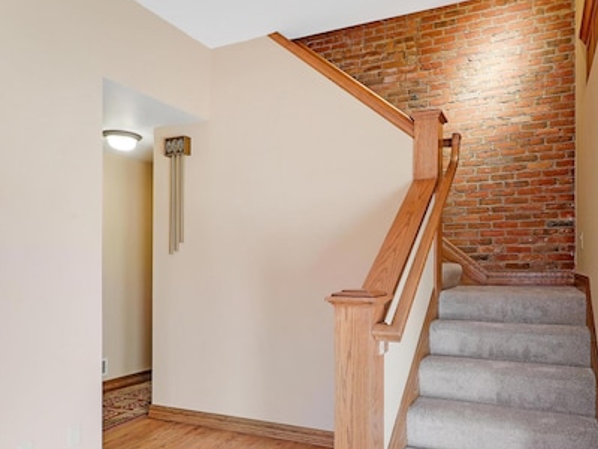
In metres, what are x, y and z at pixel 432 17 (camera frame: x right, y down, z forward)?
(1.23, -1.87, 4.02)

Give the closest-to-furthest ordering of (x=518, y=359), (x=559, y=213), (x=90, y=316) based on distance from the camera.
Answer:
(x=518, y=359) < (x=90, y=316) < (x=559, y=213)

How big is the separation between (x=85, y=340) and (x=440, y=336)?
6.78 ft

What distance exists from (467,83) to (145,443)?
3821 mm

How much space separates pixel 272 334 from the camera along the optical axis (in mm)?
3248

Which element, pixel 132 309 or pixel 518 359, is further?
pixel 132 309

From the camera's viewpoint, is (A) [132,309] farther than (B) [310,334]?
Yes

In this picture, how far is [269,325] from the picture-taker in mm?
3265

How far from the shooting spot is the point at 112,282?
4.79 metres

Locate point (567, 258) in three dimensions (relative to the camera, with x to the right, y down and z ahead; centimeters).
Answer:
(215, 27, 324)

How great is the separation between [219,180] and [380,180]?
4.39 feet

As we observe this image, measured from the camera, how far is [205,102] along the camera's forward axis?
3.64 m

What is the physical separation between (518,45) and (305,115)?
1938 millimetres

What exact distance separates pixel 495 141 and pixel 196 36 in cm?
250

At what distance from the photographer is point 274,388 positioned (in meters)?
3.20

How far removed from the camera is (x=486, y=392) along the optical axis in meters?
2.04

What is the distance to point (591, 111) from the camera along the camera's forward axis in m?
2.24

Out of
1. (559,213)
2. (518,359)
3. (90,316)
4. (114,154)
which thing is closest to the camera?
(518,359)

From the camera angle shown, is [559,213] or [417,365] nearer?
[417,365]

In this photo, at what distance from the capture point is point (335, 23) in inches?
131

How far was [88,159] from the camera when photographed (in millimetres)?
2812

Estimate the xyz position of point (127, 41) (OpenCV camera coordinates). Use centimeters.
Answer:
(-106, -115, 309)

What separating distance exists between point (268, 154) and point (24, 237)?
1593 mm
